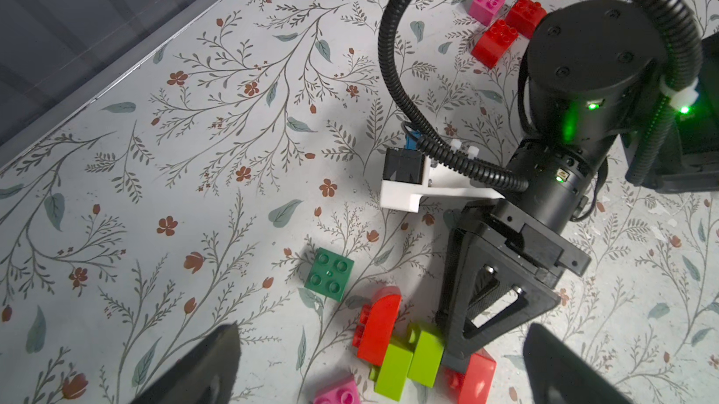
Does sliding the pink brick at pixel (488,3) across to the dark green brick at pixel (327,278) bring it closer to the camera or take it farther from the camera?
Closer
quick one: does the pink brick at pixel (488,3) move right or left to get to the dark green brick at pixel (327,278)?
Left
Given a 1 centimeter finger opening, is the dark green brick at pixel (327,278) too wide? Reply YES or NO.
YES
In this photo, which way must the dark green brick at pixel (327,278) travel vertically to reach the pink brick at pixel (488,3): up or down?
Up
